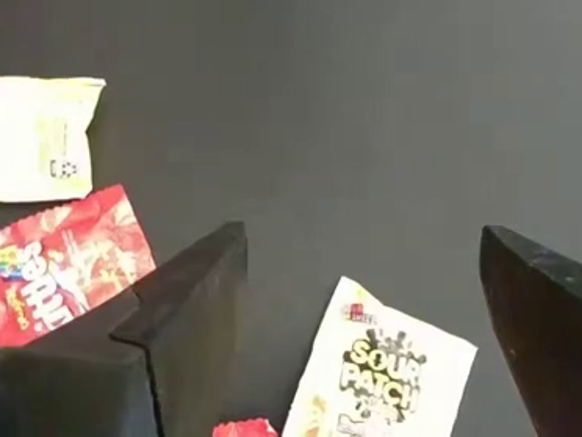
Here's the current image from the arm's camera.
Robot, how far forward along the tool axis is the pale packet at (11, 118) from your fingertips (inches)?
5.5
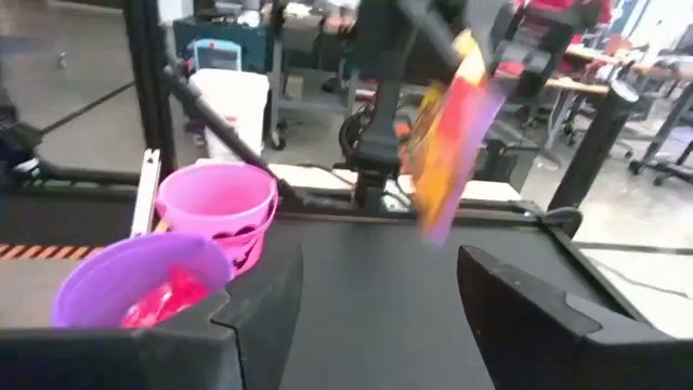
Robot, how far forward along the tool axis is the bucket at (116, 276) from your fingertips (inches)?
8.2
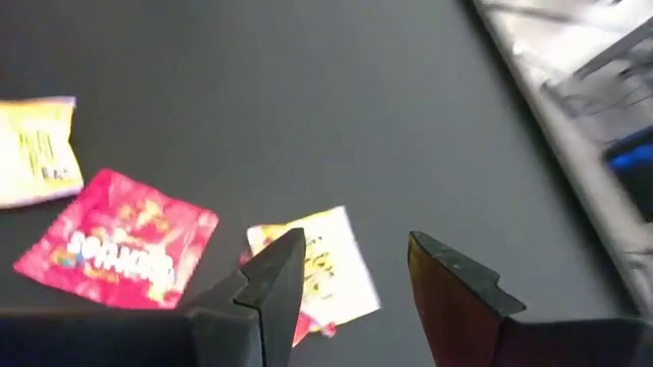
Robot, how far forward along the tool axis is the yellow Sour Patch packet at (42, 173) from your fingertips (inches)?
3.5
